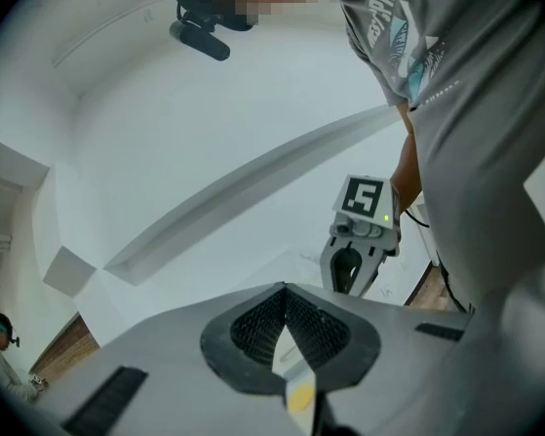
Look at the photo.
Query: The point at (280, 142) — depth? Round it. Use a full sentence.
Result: The range from the camera to the point at (280, 142) is 64 cm.
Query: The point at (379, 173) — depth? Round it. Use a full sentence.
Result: The range from the camera to the point at (379, 173) is 87 cm.
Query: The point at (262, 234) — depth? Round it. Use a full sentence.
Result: The range from the camera to the point at (262, 234) is 75 cm.
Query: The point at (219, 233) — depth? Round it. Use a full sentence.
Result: The range from the camera to the point at (219, 233) is 72 cm.
